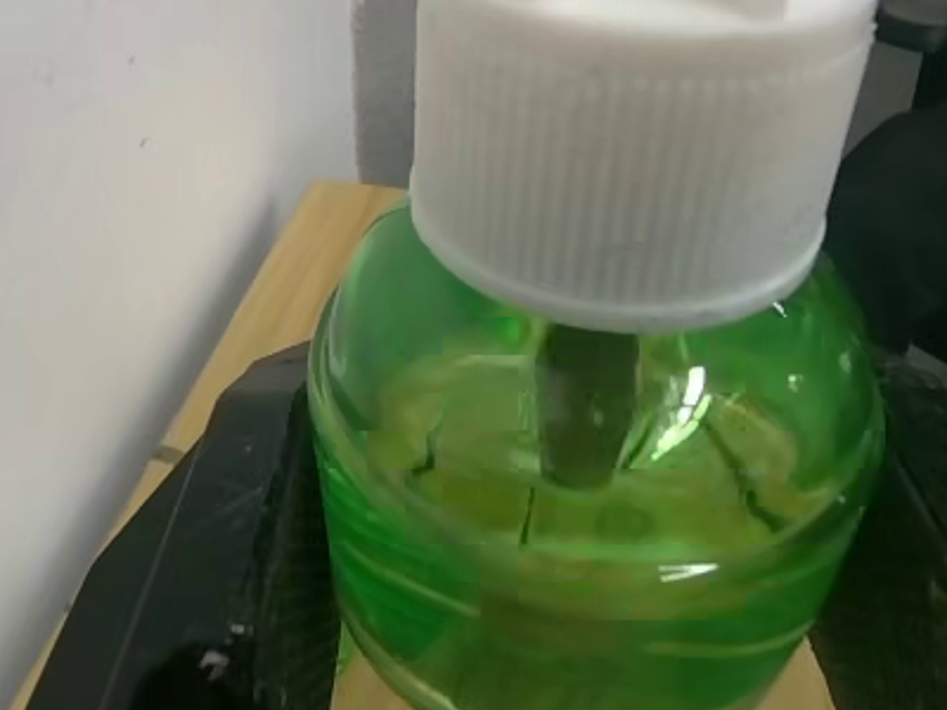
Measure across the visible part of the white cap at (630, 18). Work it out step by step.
Real size ≈ 2.7 cm
Edge pixels: (420, 12), (870, 26)
Size in the image = √((870 − 420)² + (26 − 12)²) = 450 px
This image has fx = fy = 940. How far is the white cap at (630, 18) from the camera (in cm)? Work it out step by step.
Distance from the camera = focal length × real size ÷ size in the image = 940 × 2.7 ÷ 450 = 5.6 cm
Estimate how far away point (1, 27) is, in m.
0.282
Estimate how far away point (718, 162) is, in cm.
5.4
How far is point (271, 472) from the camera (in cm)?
6.5
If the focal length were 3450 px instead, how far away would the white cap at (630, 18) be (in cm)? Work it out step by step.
Distance from the camera = focal length × real size ÷ size in the image = 3450 × 2.7 ÷ 450 = 20.7 cm
